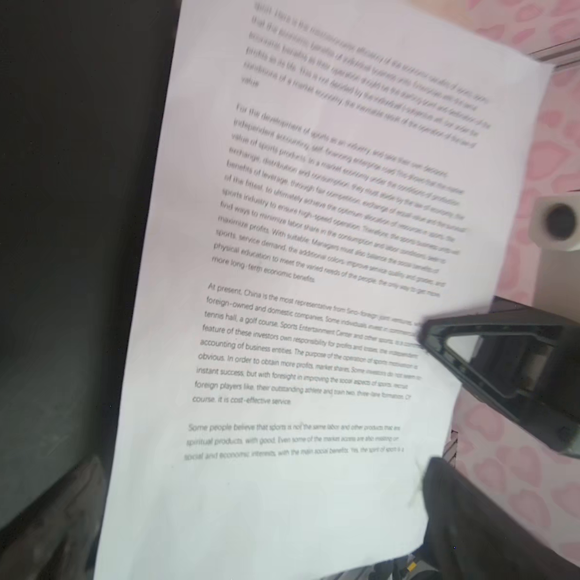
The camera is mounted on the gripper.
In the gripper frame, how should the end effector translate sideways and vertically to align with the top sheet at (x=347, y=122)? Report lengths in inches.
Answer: 2.0 to the right, 3.3 up
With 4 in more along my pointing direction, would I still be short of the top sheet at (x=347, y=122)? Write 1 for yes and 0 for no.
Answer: 1
